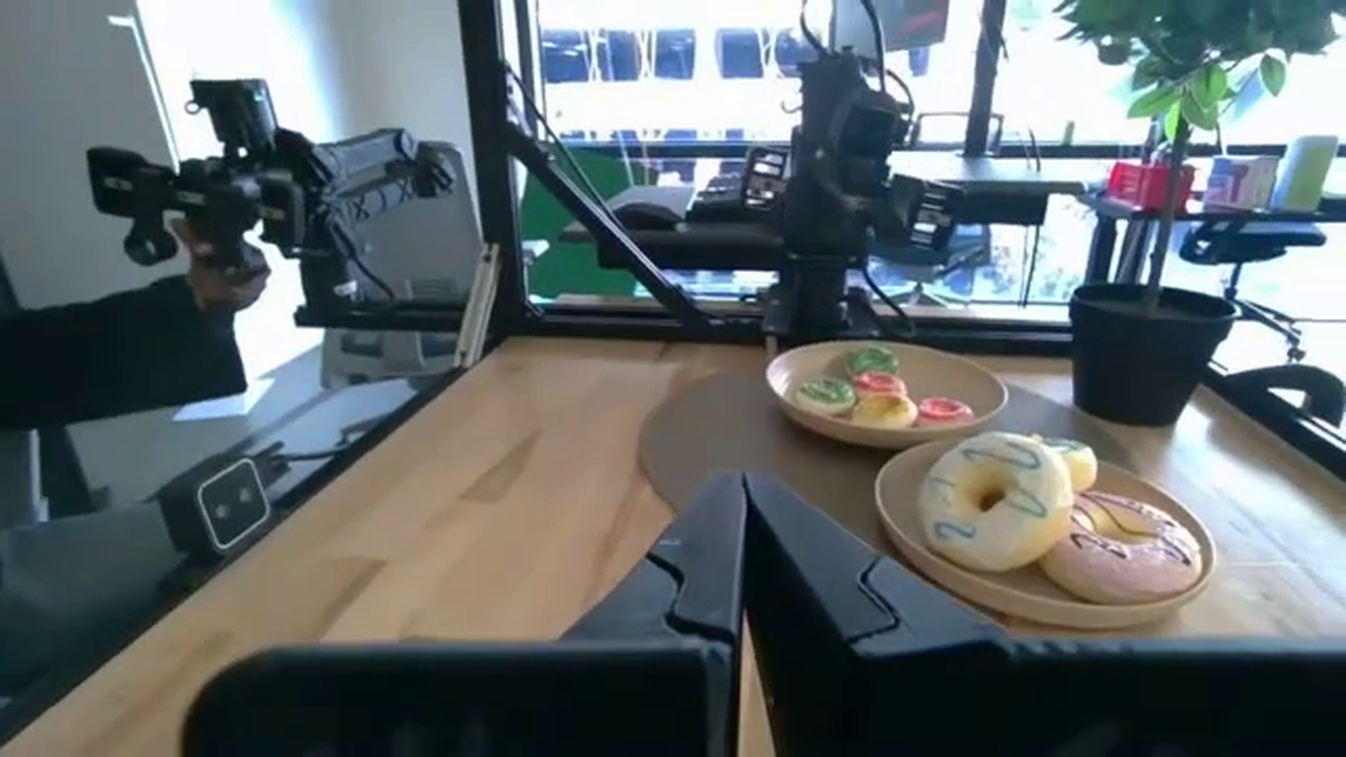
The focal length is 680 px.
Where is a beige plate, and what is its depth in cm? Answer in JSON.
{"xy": [936, 375], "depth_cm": 63.8}
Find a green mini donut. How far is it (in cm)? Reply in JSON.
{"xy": [825, 396], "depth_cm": 58.7}
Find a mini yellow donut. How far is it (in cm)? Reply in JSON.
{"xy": [997, 495], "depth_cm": 39.6}
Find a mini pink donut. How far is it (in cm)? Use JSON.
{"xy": [1124, 560], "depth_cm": 35.5}
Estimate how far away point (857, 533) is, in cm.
43.4
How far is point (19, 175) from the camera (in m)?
2.17
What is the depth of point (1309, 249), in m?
3.21
